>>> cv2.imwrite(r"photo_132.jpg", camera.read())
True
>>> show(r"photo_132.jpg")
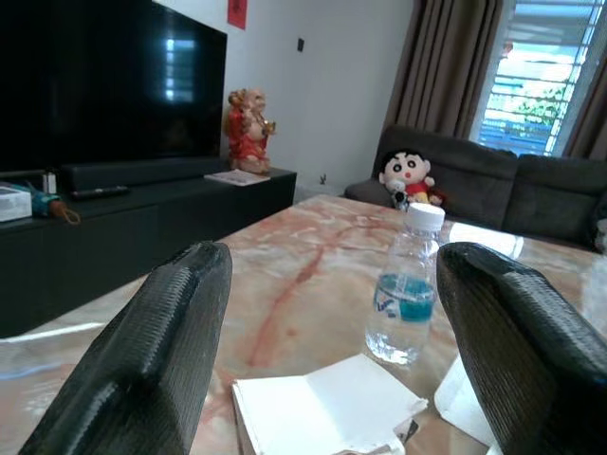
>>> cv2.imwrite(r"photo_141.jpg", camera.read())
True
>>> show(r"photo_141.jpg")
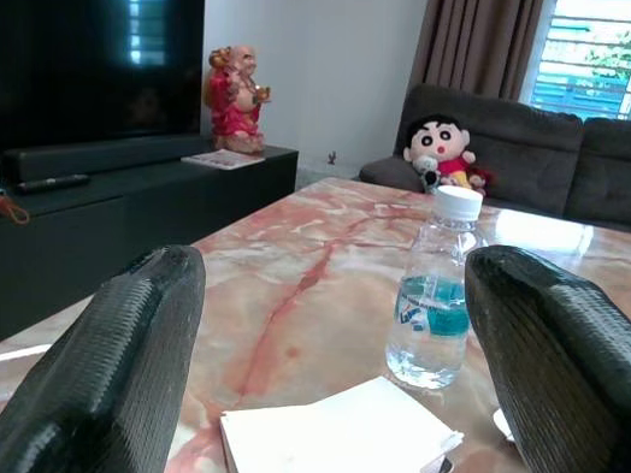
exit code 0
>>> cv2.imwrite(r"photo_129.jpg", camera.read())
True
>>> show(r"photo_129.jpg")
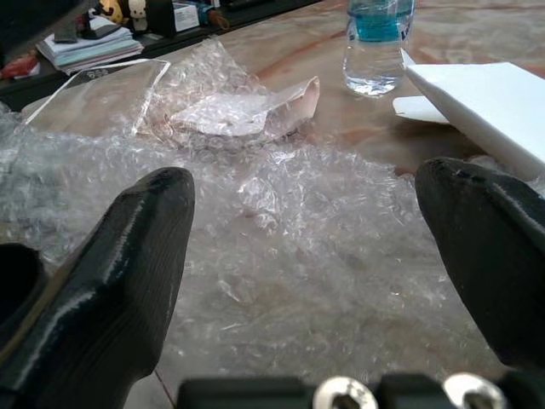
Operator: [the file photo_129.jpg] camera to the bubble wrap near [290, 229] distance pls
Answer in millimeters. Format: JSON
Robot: {"value_mm": 139}
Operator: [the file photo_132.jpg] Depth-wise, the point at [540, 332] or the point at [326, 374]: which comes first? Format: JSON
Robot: {"value": "point at [540, 332]"}
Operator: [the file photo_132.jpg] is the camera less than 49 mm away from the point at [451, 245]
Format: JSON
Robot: {"value": false}
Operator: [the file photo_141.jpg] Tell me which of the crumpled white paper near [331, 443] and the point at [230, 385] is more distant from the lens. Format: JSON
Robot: {"value": "point at [230, 385]"}
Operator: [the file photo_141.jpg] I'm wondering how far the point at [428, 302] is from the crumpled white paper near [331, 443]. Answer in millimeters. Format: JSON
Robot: {"value_mm": 109}
